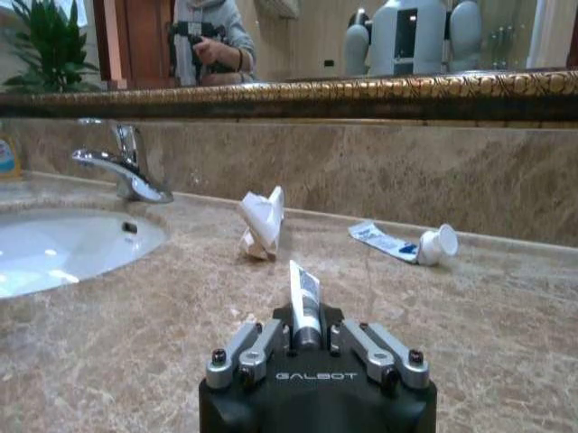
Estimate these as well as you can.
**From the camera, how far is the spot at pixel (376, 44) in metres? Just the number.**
1.180

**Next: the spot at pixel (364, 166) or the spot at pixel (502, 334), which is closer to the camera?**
spot at pixel (502, 334)

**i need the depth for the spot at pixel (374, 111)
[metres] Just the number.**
0.481

